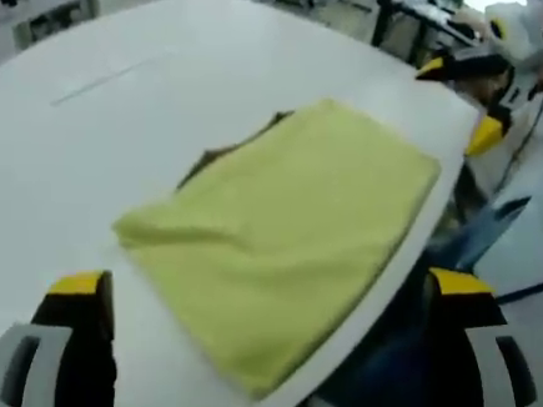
(1) Which object, the thin dark strip at (231, 147) or the yellow garment at (281, 227), has more distance to the camera?
Solution: The thin dark strip.
(2) Which object, point (360, 345) or point (226, 161), has more distance to the camera?
Solution: Point (226, 161).
(3) Which object, point (298, 66) or the white table at (44, 145), has more distance to the camera?
Solution: Point (298, 66).
